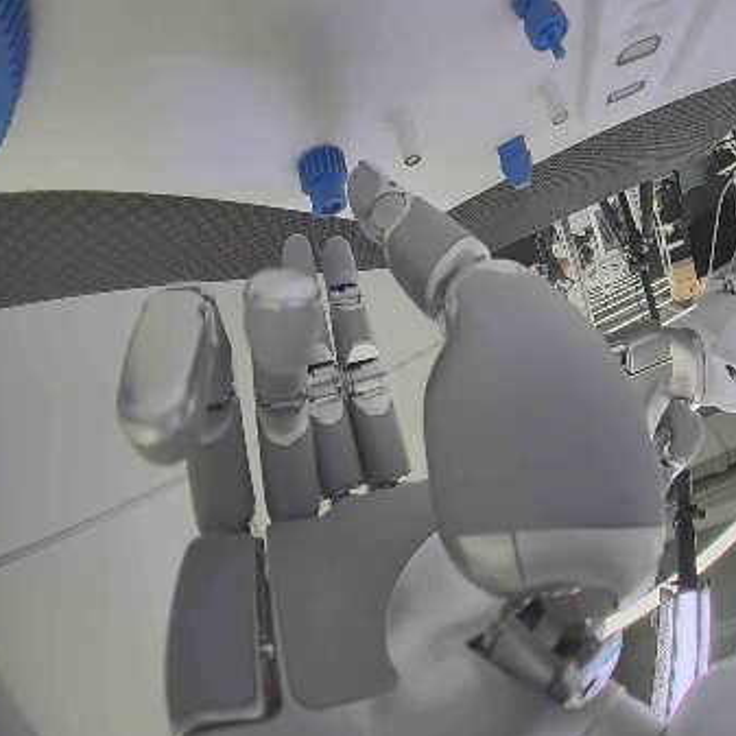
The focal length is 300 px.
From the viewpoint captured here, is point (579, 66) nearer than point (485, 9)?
No

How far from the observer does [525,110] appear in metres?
0.112

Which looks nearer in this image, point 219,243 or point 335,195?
point 335,195

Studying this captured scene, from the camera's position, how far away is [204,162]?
91 millimetres

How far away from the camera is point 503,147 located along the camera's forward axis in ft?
0.468

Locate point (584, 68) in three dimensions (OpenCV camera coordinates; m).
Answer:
(0.095, -0.107, 0.080)

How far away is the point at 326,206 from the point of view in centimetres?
11.9

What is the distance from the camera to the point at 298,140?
10.0 centimetres

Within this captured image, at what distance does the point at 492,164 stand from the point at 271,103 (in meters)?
0.152

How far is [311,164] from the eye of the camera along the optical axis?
11.0 centimetres

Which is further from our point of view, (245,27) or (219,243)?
(219,243)

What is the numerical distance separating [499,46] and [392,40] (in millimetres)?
43

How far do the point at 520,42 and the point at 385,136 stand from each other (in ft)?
0.217

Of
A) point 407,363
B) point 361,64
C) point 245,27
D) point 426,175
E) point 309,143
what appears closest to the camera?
point 245,27

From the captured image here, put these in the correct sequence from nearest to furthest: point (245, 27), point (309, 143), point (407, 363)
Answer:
point (245, 27)
point (309, 143)
point (407, 363)

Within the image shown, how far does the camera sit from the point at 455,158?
147mm

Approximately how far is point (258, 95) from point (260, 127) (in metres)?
0.014

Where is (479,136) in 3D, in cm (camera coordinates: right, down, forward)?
(5.8, -10.0, 13.1)

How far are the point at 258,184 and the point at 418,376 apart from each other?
1076 mm

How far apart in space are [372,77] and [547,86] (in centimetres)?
8.8

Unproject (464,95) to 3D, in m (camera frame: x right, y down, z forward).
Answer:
(0.038, -0.092, 0.097)

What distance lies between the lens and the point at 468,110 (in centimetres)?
10.8

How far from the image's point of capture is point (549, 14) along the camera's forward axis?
1.90 inches
